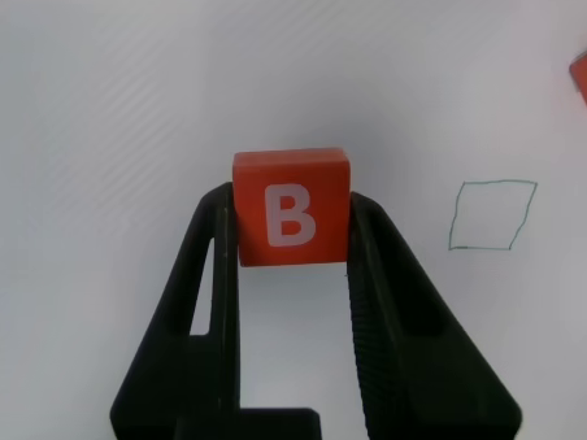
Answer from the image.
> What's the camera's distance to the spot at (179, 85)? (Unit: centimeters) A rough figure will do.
roughly 20 cm
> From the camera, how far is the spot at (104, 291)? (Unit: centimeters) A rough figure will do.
roughly 23 cm
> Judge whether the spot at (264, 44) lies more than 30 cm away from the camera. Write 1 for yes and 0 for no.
0
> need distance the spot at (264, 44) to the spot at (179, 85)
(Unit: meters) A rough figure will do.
roughly 0.04 m
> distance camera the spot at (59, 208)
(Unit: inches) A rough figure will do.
roughly 8 in
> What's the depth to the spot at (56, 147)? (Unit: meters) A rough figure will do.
roughly 0.20 m
